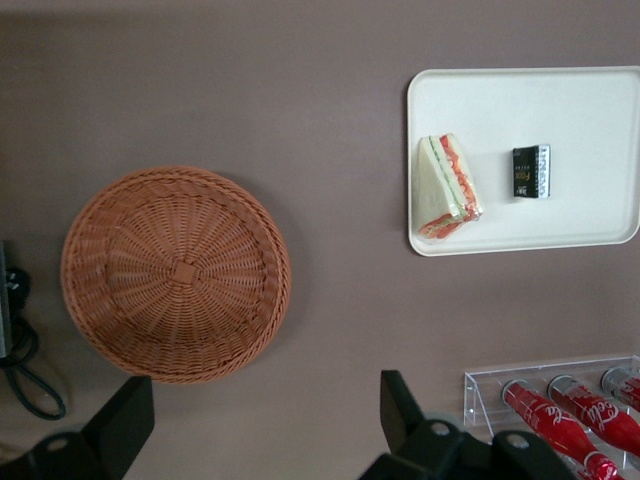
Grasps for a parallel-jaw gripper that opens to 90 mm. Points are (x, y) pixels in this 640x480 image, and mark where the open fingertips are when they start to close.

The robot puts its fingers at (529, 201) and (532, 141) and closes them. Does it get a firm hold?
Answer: Yes

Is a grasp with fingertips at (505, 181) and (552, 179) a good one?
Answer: Yes

